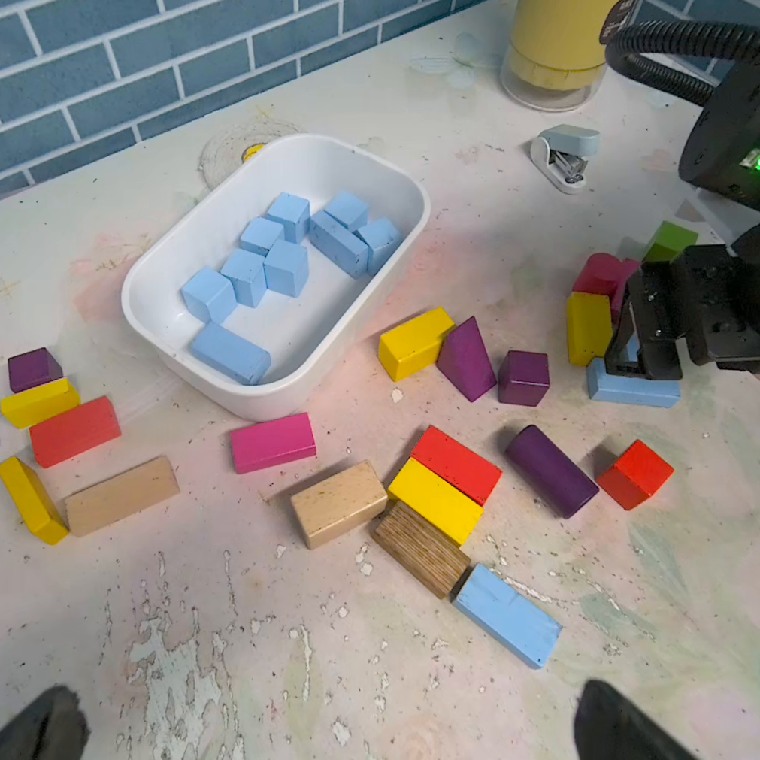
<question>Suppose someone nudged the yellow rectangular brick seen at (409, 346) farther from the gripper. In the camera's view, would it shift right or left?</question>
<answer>right</answer>
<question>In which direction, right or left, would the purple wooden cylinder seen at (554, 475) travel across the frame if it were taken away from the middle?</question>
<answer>right</answer>
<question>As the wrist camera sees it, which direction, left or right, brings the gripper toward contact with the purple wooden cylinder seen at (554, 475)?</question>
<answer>right</answer>
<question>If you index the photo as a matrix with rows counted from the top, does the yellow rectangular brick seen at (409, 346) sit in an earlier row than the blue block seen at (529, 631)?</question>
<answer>yes</answer>
